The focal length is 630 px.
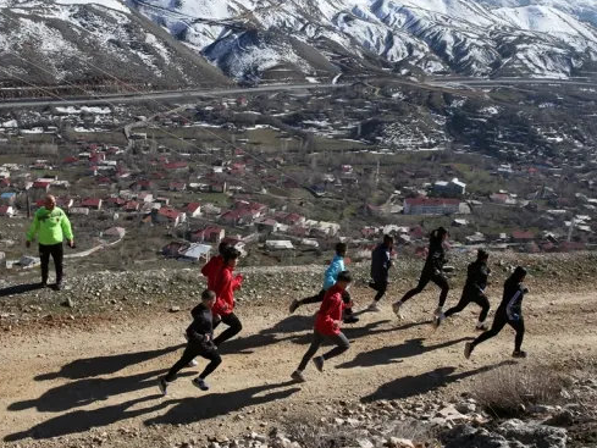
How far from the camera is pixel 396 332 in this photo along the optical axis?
8.96 metres

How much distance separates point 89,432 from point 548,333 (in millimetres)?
6384

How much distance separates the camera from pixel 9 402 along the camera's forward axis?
6488 millimetres

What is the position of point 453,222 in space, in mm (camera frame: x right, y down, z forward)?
(9827, -86, 40531)

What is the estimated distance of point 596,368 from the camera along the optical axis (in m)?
8.20

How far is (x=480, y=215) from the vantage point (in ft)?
141

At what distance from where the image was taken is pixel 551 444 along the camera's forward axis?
484 centimetres

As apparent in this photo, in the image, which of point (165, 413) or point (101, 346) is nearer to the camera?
point (165, 413)

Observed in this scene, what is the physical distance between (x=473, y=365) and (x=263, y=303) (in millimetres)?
3147

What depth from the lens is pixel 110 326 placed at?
8.39 meters

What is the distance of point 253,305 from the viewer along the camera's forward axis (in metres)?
9.45

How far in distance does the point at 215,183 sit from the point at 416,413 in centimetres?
3868

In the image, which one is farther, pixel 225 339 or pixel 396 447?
pixel 225 339

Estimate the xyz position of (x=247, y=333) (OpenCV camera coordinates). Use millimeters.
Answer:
(-698, 1487, 8557)

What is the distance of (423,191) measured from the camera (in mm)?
49874

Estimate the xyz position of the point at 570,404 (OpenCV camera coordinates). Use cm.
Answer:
(286, 190, 679)

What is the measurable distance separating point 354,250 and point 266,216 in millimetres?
14186

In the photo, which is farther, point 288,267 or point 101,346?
point 288,267

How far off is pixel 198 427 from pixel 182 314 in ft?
9.08

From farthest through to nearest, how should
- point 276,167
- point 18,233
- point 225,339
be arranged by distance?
point 276,167, point 18,233, point 225,339

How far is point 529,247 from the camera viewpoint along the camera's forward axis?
110ft

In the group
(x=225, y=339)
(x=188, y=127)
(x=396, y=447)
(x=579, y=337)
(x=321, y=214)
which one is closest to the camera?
(x=396, y=447)

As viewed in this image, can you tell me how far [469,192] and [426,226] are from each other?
14348 mm
